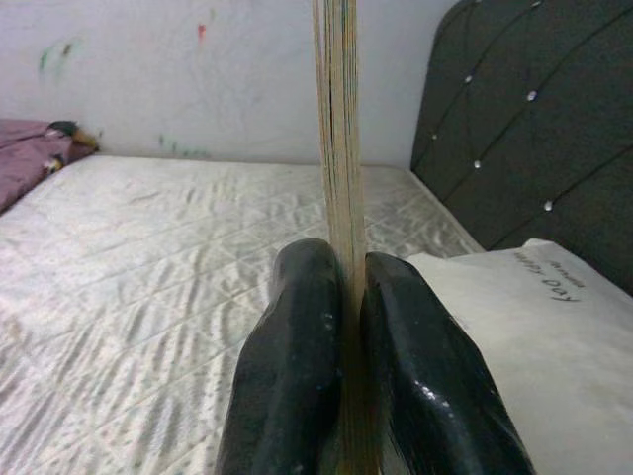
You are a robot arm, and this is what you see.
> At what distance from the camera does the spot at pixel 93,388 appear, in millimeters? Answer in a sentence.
The range from the camera to the spot at pixel 93,388 is 536 mm.
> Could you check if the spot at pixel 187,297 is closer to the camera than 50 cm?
no
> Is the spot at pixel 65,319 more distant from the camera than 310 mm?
yes
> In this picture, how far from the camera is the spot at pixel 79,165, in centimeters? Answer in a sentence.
Relative to the camera, the spot at pixel 79,165 sits at a depth of 121.2 cm.
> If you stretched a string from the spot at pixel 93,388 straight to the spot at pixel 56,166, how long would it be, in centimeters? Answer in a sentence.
Measured point to point, the spot at pixel 93,388 and the spot at pixel 56,166 are 87.3 cm apart.
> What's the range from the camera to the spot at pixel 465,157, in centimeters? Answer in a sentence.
The depth of the spot at pixel 465,157 is 102.9 cm.
